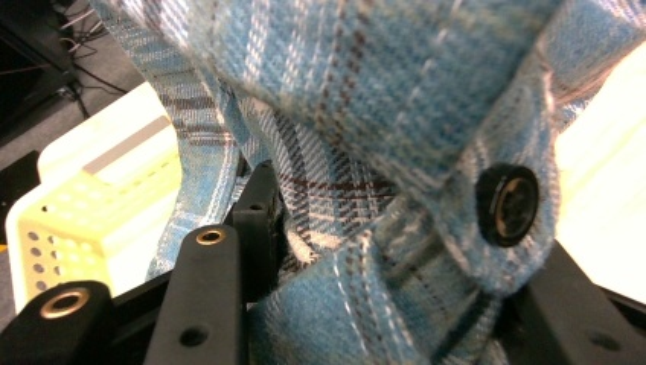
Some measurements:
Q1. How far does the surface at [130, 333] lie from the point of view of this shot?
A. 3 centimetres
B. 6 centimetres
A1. B

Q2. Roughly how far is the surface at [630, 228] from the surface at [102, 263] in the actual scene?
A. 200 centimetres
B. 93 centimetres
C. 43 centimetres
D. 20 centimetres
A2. C

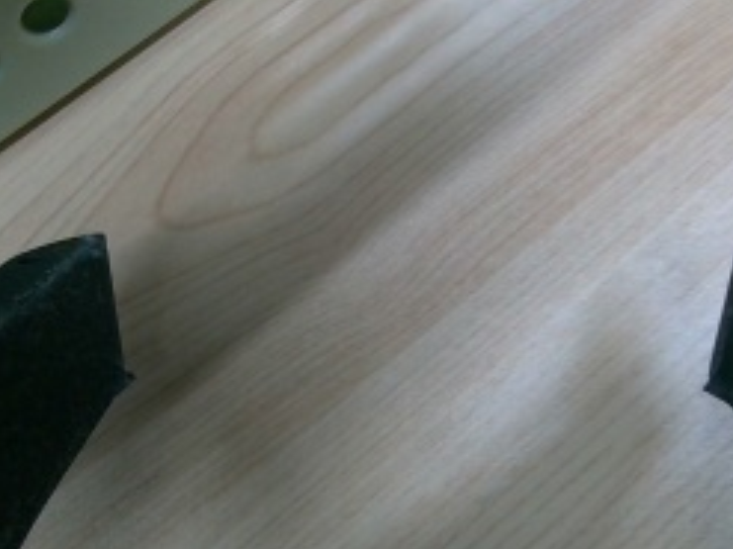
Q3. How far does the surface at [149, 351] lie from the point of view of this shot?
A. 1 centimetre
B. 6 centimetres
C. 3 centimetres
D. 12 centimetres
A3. D

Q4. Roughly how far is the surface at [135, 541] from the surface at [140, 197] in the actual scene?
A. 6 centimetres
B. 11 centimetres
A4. A

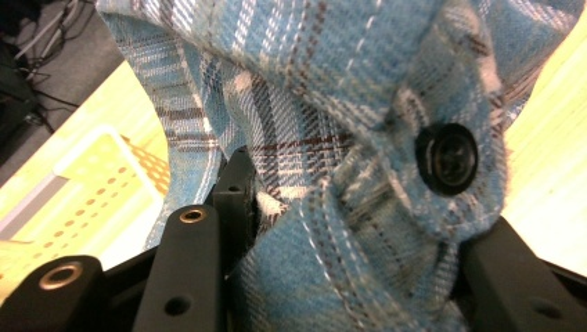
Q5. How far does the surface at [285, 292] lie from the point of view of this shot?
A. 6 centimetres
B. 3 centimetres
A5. A

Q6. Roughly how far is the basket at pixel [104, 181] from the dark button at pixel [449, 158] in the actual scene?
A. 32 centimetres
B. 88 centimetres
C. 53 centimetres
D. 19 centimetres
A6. A

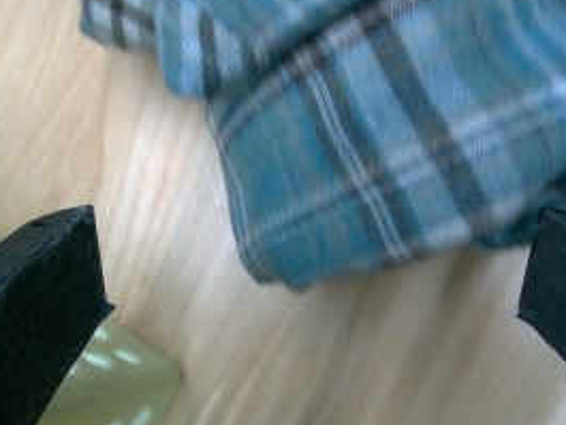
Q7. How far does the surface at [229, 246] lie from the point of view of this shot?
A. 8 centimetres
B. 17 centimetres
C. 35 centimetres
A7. B

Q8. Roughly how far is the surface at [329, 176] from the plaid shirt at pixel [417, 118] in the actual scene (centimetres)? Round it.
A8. 2 centimetres

